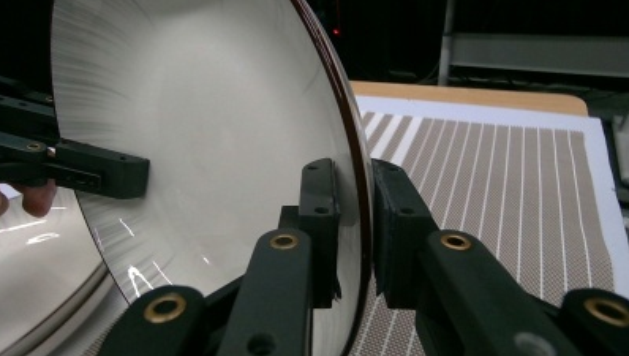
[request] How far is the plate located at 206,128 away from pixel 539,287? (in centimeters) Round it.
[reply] Looks like 21 cm.
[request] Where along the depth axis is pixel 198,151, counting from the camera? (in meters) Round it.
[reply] I'd estimate 0.17 m.
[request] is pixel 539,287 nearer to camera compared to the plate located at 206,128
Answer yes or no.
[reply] No.
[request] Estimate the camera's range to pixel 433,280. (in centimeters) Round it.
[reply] The depth is 6 cm.
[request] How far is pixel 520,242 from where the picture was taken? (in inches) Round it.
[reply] Roughly 9 in.
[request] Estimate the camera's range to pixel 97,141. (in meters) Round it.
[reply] Close to 0.18 m.
